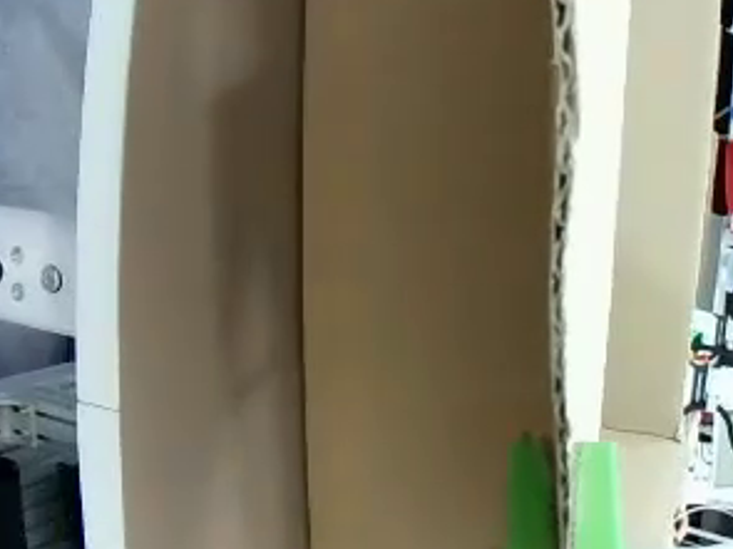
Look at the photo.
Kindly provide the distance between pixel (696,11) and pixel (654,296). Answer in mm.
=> ~182 mm
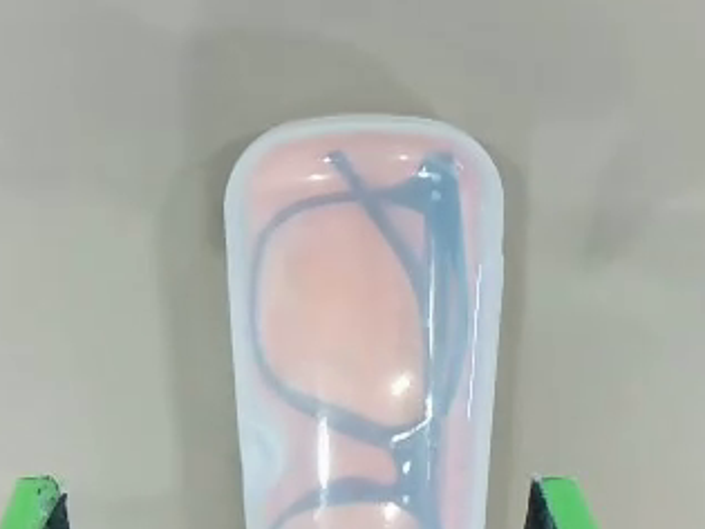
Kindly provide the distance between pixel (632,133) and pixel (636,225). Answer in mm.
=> ~24 mm
